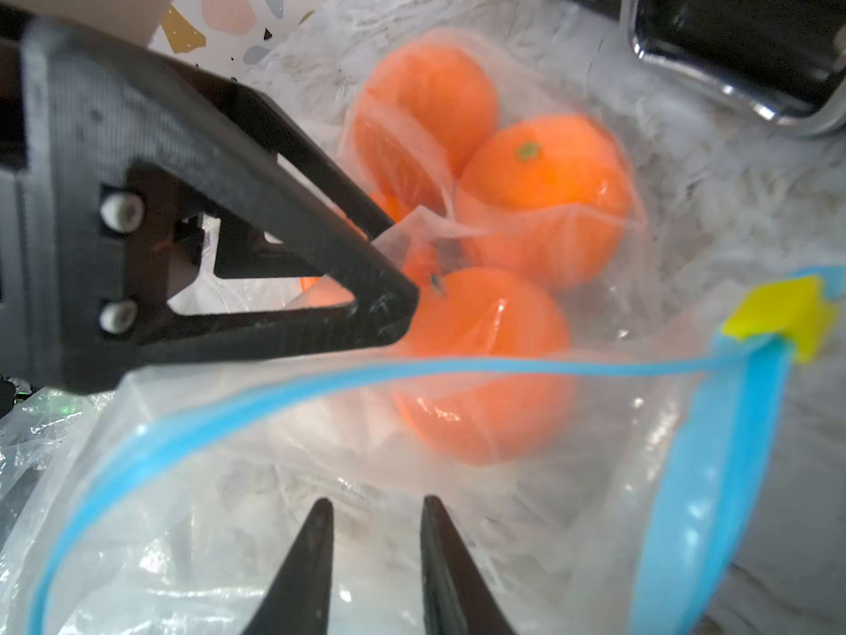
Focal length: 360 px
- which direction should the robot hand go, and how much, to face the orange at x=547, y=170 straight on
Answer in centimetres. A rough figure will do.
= right by 7 / up by 7
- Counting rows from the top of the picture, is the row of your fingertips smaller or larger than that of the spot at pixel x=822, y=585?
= smaller
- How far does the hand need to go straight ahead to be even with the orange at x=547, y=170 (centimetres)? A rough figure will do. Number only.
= 10
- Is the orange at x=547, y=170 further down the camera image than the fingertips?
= no
